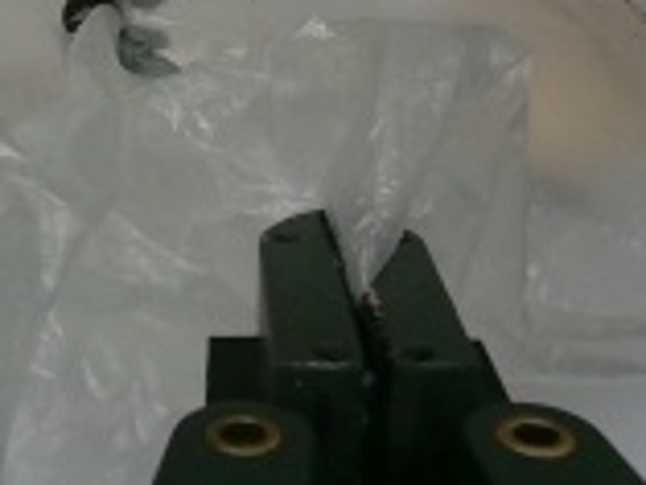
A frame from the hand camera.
Which one is more in the foreground, pixel (553, 433) or pixel (425, 129)? pixel (553, 433)
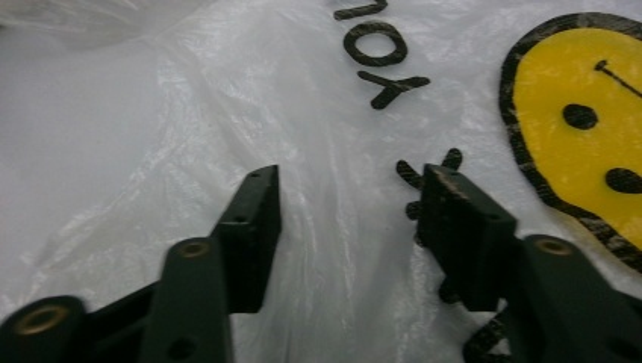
Which one is more in the foreground, pixel (421, 273) or pixel (464, 82)? pixel (421, 273)
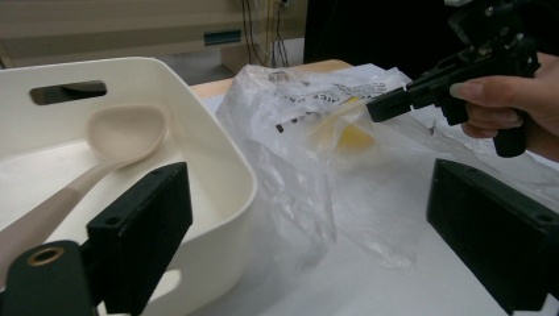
Which one is more in the foreground, pixel (252, 198) or pixel (510, 36)? pixel (252, 198)
